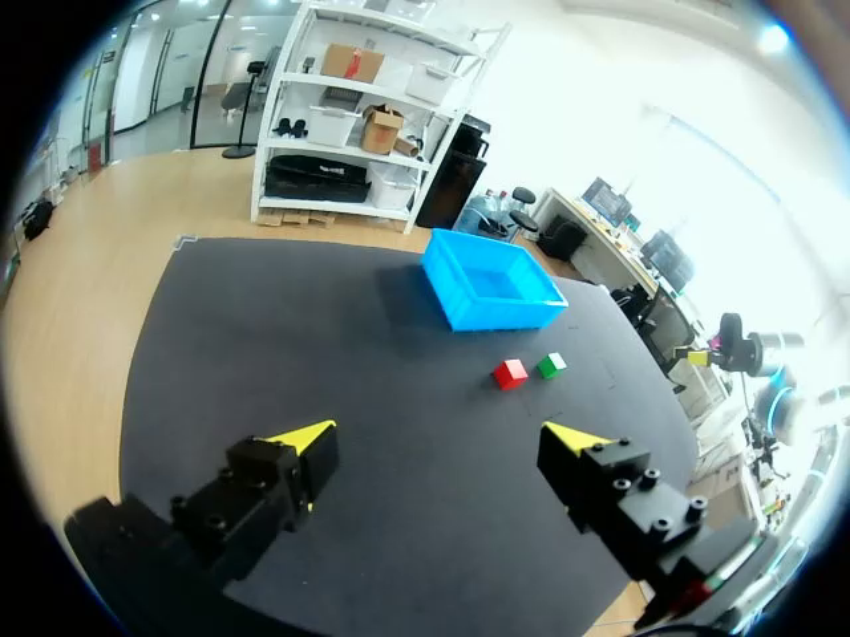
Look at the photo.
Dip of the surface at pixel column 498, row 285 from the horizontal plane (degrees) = 1
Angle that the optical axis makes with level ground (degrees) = 42
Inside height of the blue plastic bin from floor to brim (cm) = 6.7
